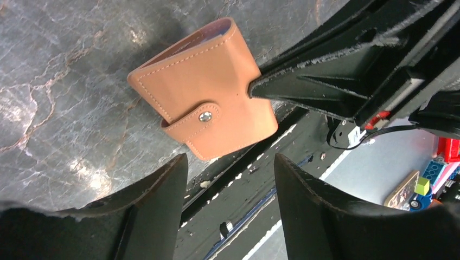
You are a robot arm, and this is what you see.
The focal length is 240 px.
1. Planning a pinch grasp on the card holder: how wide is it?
around 82 mm
